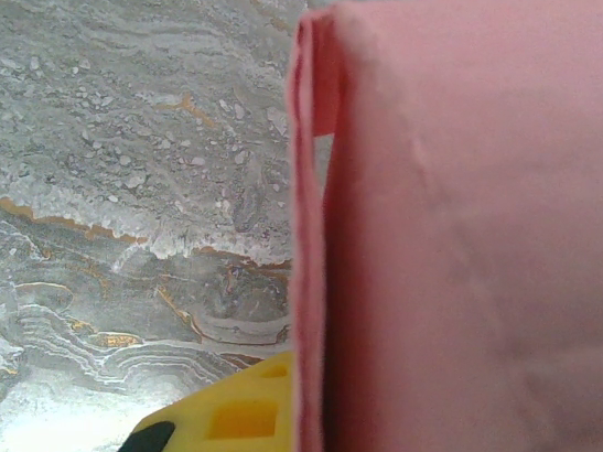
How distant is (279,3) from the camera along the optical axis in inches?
6.35

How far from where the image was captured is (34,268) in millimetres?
139

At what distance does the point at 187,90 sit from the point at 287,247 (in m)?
0.070

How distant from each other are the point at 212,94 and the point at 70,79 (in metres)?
0.045

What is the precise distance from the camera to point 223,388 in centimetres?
7.4

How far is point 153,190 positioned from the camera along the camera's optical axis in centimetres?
15.1

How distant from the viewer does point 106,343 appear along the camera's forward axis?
151 mm

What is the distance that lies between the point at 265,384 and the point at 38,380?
10.8 cm

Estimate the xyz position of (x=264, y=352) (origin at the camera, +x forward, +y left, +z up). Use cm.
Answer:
(17.7, 1.5, -5.1)

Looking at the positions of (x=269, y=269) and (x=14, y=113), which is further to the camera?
(x=269, y=269)

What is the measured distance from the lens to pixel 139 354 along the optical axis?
0.156 metres

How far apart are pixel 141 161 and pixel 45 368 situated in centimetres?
7.5

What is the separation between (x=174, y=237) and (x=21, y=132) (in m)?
0.057

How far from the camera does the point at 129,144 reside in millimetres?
146

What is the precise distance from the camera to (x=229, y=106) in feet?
0.521

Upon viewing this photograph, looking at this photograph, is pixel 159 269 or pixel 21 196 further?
pixel 159 269

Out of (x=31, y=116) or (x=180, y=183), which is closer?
(x=31, y=116)

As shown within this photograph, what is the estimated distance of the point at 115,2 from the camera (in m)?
0.139

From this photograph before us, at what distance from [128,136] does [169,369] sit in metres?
0.086

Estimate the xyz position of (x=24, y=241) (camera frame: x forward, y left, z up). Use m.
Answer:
(0.137, 0.087, -0.005)

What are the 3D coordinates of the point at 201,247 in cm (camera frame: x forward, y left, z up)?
(16.1, 3.7, -0.8)
